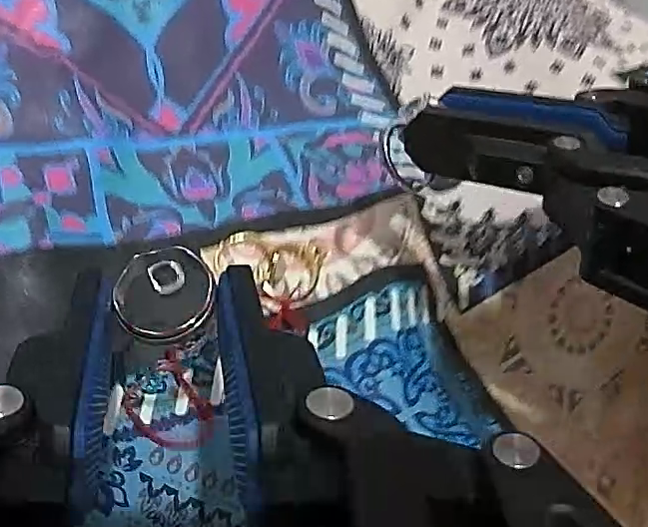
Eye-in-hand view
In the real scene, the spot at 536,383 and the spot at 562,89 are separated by 12.8 centimeters, point to point.
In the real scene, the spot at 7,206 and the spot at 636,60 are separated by 29.3 centimeters, point to point.
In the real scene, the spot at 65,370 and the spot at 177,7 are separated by 17.4 centimeters, point to point.
